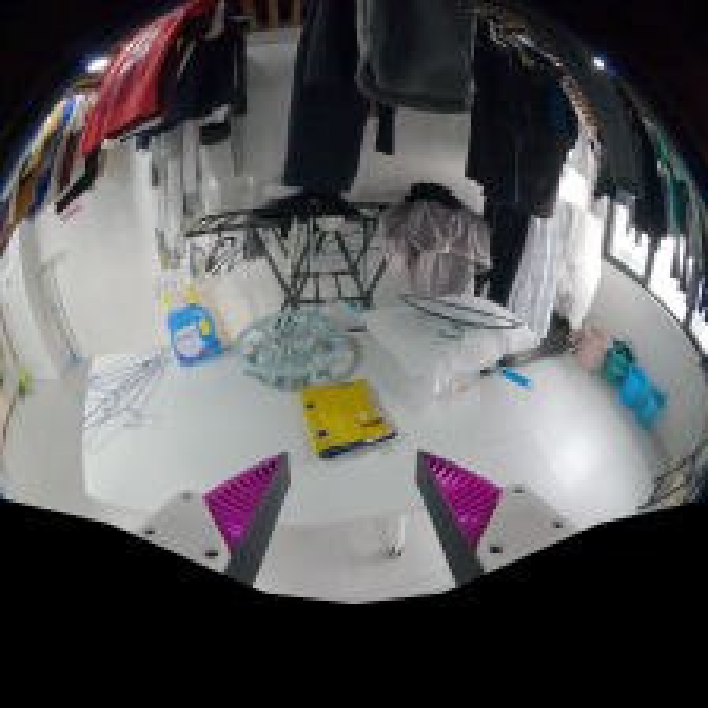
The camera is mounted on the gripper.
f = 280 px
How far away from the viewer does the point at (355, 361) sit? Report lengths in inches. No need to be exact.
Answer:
32
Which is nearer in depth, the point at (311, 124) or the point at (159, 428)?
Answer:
point at (311, 124)
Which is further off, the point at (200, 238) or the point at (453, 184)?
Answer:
point at (453, 184)
